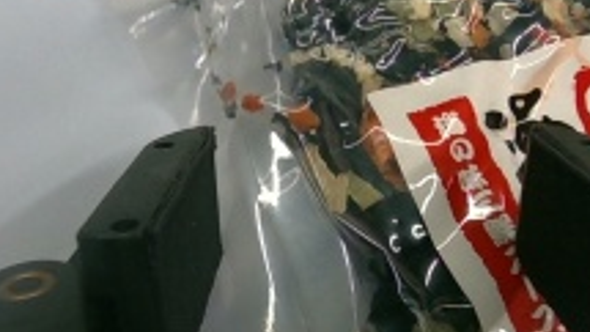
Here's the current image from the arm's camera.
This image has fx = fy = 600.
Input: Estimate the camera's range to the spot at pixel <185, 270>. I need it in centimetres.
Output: 8.2
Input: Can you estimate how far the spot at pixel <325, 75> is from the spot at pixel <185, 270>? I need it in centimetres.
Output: 5.0
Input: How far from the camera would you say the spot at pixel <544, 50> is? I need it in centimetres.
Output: 12.6
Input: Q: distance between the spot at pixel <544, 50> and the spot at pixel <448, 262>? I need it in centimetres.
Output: 5.6
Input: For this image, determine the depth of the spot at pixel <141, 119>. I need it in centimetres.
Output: 11.9
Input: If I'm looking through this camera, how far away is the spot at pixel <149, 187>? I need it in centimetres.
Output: 8.1
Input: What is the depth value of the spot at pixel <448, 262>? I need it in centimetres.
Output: 10.1
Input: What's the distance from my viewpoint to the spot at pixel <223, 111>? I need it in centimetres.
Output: 11.4
